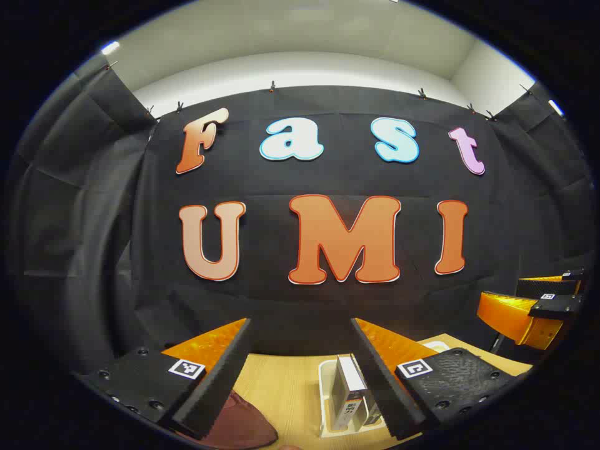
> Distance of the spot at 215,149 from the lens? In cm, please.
43.5 cm
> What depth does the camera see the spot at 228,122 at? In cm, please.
44.0 cm
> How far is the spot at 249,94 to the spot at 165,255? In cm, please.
55.2 cm
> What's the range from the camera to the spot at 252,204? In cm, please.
41.3 cm
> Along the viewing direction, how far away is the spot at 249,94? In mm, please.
449 mm
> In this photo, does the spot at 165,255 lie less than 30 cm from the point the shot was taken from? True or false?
false
